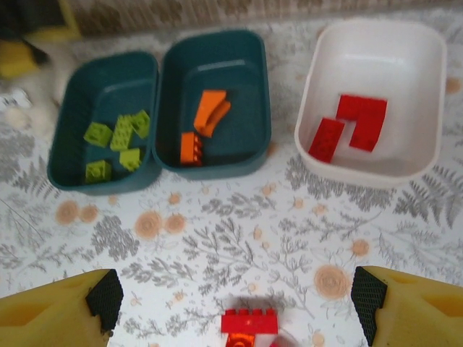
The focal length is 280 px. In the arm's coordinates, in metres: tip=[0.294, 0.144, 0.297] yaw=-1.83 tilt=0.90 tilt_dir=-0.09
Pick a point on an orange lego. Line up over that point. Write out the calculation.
Orange lego: at (190, 152)
Where the gripper would land: (282, 299)
Offset right in the image ≈ -0.112 m
Offset up in the image ≈ 0.196 m
Image right, in the arm's axes = (cos(yaw), sin(yaw)) = (cos(-1.83), sin(-1.83)) = (-0.256, -0.967)
Image up, in the arm's axes = (-sin(yaw), cos(yaw)) = (0.967, -0.256)
Move = offset right × image right + offset up × image up = -0.112 × (-0.256, -0.967) + 0.196 × (0.967, -0.256) = (0.218, 0.058) m
Goal = tip + move = (0.294, 0.144) + (0.218, 0.058) = (0.512, 0.202) m
Distance to move = √(0.218² + 0.058²) = 0.226 m
Lined up already (within 0.02 m)? 0.226 ≥ 0.02, so no
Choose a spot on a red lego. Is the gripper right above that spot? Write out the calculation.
Red lego: at (327, 137)
Where the gripper would land: (282, 299)
Offset right in the image ≈ 0.080 m
Offset up in the image ≈ 0.200 m
Image right, in the arm's axes = (cos(yaw), sin(yaw)) = (cos(-1.83), sin(-1.83)) = (-0.256, -0.967)
Image up, in the arm's axes = (-sin(yaw), cos(yaw)) = (0.967, -0.256)
Move = offset right × image right + offset up × image up = 0.080 × (-0.256, -0.967) + 0.200 × (0.967, -0.256) = (0.173, -0.129) m
Goal = tip + move = (0.294, 0.144) + (0.173, -0.129) = (0.467, 0.015) m
Distance to move = √(0.173² + (-0.129)²) = 0.216 m
Lined up (within 0.02 m)? 0.216 ≥ 0.02, so no
